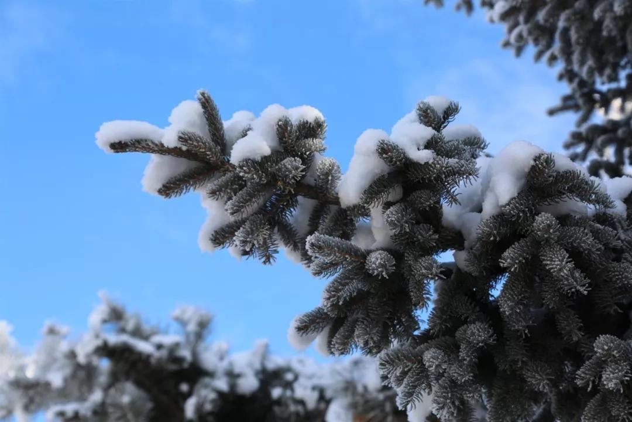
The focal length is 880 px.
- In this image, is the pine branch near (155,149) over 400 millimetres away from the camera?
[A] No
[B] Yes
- [B]
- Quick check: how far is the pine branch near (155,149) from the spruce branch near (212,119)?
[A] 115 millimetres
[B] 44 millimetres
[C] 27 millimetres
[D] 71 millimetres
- [D]
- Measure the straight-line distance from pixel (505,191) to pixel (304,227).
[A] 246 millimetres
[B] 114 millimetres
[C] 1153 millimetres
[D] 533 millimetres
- [A]
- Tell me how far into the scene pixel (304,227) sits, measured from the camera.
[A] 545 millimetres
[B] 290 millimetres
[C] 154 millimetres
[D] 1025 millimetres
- [D]
